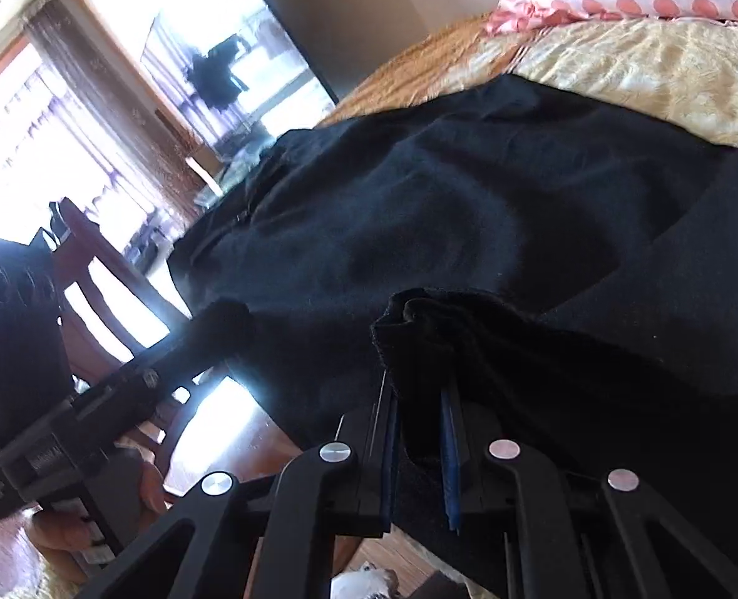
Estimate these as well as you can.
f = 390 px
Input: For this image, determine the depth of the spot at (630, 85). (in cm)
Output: 18.7 centimetres
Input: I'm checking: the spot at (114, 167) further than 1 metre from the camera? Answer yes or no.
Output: Yes
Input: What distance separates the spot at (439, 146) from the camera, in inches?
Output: 8.8 inches
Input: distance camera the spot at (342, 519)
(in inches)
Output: 2.5 inches
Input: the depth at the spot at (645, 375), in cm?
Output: 9.0 centimetres
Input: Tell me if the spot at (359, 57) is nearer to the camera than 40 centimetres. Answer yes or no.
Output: No
